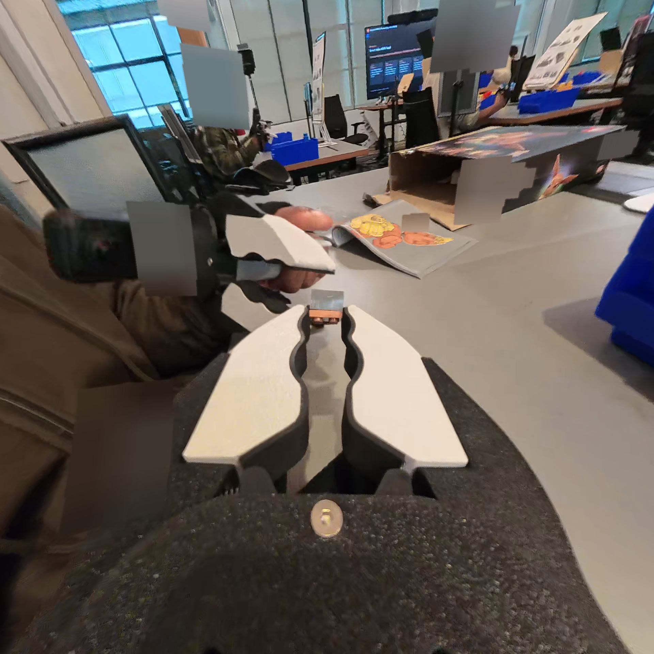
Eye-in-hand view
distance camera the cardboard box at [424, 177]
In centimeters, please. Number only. 62
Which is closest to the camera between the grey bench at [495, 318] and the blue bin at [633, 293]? blue bin
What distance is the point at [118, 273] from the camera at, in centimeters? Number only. 18
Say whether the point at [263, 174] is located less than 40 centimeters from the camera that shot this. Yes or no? no
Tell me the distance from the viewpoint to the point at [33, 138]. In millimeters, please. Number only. 566
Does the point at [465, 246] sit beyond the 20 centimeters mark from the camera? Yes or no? yes
